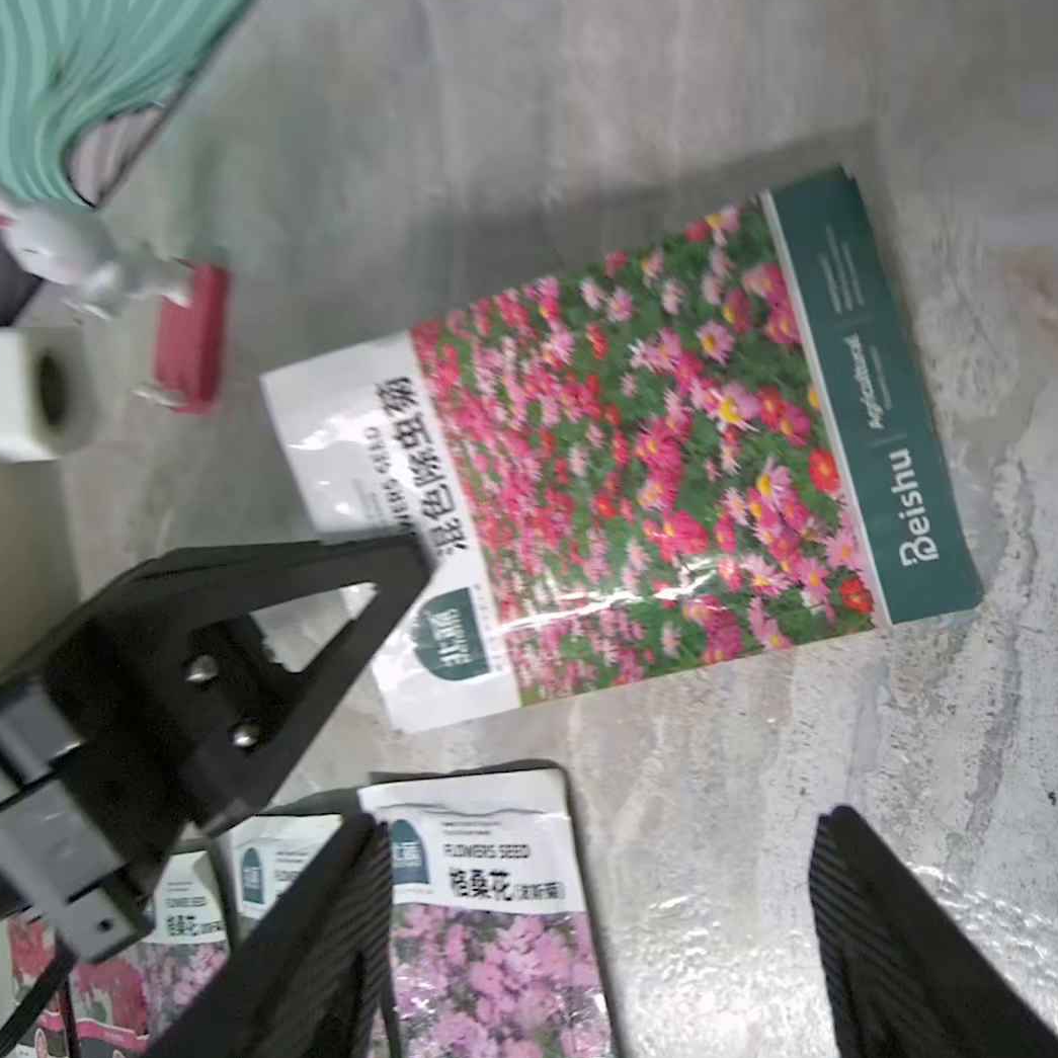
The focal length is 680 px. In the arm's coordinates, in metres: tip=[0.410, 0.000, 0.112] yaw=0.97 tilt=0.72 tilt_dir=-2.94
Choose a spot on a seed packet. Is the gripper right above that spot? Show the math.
Seed packet: pixel (651, 445)
Where the gripper would land: (804, 658)
Offset right in the image ≈ -0.033 m
Offset up in the image ≈ 0.056 m
Image right, in the arm's axes = (cos(yaw), sin(yaw)) = (cos(0.97), sin(0.97)) = (0.565, 0.825)
Image up, in the arm's axes = (-sin(yaw), cos(yaw)) = (-0.825, 0.565)
Move = offset right × image right + offset up × image up = -0.033 × (0.565, 0.825) + 0.056 × (-0.825, 0.565) = (-0.065, 0.004) m
Target = tip + move = (0.410, 0.000) + (-0.065, 0.004) = (0.345, 0.004) m
Distance to move = √((-0.065)² + 0.004²) = 0.065 m
Lined up (within 0.02 m)? 0.065 ≥ 0.02, so no
